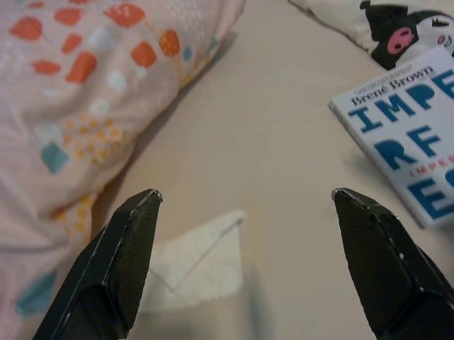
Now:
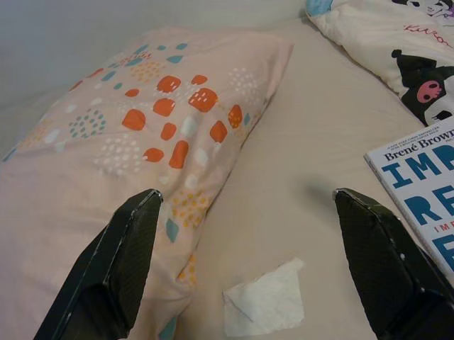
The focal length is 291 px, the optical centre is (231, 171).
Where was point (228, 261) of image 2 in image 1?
hidden
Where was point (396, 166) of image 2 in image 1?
[364, 110]
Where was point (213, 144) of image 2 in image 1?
[135, 68]
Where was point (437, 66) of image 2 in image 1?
[408, 12]
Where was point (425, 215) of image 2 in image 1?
[398, 158]
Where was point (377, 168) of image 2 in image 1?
[342, 114]
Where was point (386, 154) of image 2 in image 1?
[353, 98]
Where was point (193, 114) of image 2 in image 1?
[108, 26]
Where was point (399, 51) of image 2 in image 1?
[368, 2]
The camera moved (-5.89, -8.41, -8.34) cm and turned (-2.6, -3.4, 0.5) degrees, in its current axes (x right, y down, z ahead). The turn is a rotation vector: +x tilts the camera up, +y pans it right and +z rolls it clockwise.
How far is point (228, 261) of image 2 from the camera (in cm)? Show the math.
In image 1: hidden, so can't triangulate
Depth by eye ≈ 38.2 cm
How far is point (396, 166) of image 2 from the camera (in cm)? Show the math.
In image 1: (364, 110)
Lens distortion: small
Without the rotation = (364, 110) rotated by (2.6, 3.4, -0.5) degrees = (386, 93)
Shift in y = 93 − 166 = -73 px
Pixels from centre = 93 − 171 = -78 px
Depth = (focal length × move down − pixels from centre × move ahead) ÷ shift = (291 × (-8.41) − (-78) × (-8.34)) ÷ (-73) = (-2447.31 − 650.52) ÷ (-73) = -3097.83 ÷ (-73) = 42.4 cm
